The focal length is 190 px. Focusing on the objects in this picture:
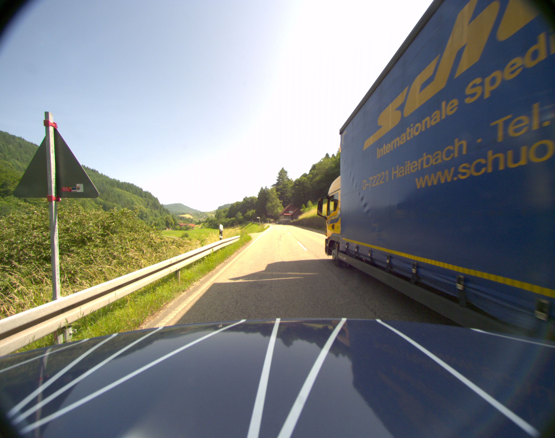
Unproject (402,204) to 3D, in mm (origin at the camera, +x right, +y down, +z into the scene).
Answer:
(1711, -226, 2687)

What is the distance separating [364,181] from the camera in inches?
151

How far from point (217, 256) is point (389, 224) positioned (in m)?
6.40

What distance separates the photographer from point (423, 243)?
2295mm

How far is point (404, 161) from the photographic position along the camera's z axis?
2.65m

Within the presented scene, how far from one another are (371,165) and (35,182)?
4438 millimetres

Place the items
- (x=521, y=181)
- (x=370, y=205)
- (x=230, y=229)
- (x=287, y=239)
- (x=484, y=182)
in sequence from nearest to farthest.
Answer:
(x=521, y=181) < (x=484, y=182) < (x=370, y=205) < (x=287, y=239) < (x=230, y=229)

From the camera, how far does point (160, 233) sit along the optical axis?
7.74 metres

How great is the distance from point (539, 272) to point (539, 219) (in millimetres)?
354

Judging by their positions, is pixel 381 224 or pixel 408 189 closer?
pixel 408 189

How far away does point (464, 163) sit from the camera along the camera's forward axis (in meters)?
1.79

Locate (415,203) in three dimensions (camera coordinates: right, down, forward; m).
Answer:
(1.70, -0.22, 2.41)

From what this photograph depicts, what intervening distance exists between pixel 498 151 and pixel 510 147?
2.7 inches

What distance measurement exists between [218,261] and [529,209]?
7343mm

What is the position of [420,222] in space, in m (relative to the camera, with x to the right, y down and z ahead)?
(1.70, 0.01, 2.34)

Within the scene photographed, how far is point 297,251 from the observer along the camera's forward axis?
10.3 meters

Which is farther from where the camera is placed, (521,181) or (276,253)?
(276,253)

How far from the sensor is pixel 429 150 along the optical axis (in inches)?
86.3

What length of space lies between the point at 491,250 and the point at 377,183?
1985mm

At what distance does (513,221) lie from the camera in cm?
143

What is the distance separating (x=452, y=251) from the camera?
1.90 meters

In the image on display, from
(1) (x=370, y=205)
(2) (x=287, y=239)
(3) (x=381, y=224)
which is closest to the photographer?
(3) (x=381, y=224)

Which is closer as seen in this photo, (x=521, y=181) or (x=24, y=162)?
(x=521, y=181)
